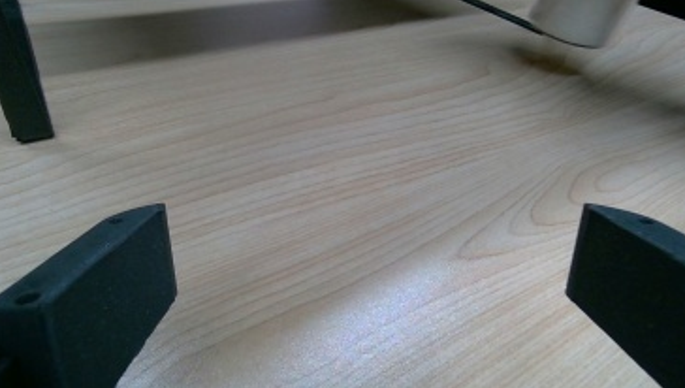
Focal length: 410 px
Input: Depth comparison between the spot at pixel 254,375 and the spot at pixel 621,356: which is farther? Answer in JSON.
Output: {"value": "spot at pixel 621,356"}
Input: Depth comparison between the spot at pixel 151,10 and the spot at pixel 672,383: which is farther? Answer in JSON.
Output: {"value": "spot at pixel 151,10"}
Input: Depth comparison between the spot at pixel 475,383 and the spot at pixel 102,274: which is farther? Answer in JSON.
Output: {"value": "spot at pixel 475,383"}
